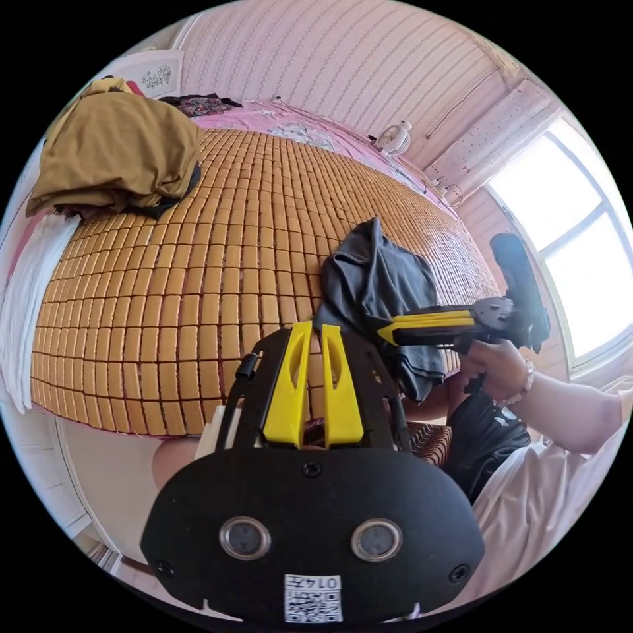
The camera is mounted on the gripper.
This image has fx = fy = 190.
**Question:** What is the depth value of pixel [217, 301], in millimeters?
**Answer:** 203 mm

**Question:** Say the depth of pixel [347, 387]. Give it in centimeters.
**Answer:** 7.8 cm

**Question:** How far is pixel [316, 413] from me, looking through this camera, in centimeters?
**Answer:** 20.6 cm

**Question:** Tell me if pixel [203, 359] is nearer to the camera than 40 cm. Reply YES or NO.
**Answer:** YES

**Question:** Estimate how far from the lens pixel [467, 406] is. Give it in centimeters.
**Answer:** 35.8 cm

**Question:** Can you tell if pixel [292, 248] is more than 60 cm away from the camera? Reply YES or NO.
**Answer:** NO

